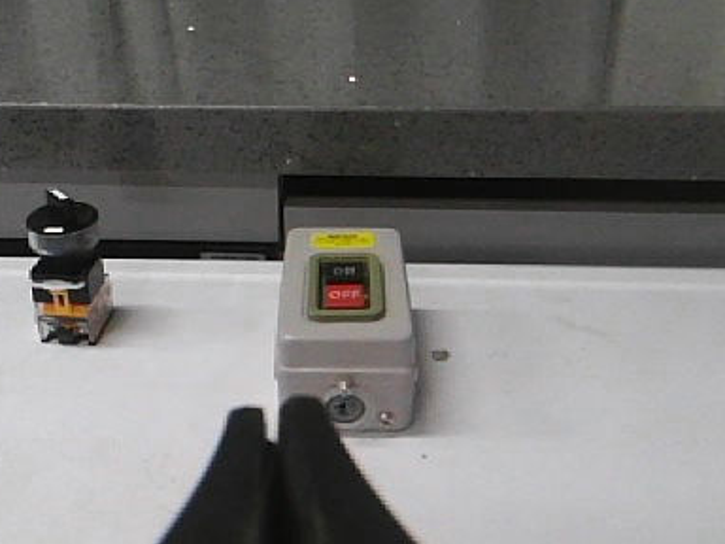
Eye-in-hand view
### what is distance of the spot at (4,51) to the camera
about 570 mm

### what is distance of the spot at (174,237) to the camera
about 538 mm

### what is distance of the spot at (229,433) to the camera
about 101 mm

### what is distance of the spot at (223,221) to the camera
about 533 mm

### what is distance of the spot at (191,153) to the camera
about 496 mm

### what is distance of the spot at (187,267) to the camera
about 527 mm

